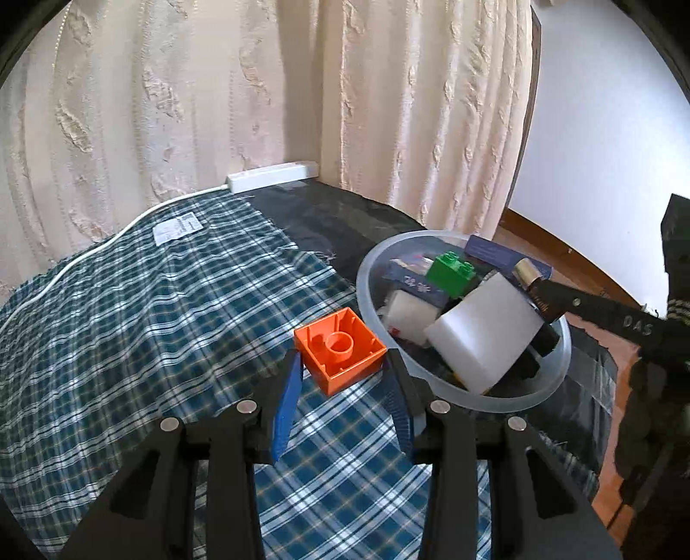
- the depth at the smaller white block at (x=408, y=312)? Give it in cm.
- About 19.9 centimetres
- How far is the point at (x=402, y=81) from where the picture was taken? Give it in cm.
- About 40.0 centimetres
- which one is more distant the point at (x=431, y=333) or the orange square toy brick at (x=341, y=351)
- The point at (x=431, y=333)
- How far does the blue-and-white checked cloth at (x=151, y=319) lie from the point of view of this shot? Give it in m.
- About 0.208 metres
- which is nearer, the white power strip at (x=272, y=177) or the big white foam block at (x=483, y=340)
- The big white foam block
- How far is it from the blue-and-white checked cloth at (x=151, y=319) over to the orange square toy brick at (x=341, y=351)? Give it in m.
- About 0.203 metres
